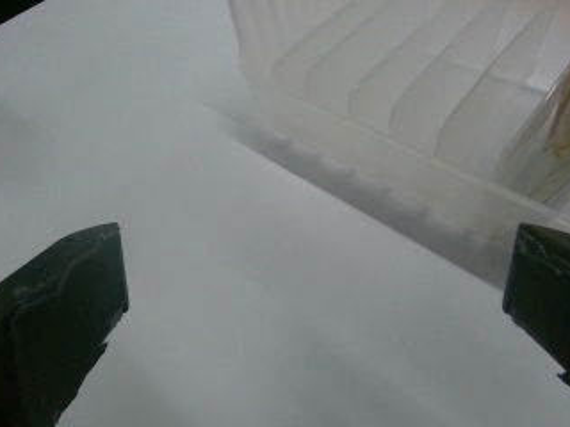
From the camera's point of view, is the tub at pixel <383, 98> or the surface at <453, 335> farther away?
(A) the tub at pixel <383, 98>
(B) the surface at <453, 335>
(A) the tub at pixel <383, 98>
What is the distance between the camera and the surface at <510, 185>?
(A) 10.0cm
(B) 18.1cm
(B) 18.1cm
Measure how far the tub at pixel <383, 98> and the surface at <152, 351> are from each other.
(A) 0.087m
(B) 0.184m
(B) 0.184m
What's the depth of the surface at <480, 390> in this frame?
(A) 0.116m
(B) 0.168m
(B) 0.168m
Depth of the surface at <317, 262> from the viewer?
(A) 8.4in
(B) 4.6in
(A) 8.4in
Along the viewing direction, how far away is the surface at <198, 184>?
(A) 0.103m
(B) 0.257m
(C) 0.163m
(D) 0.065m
(B) 0.257m
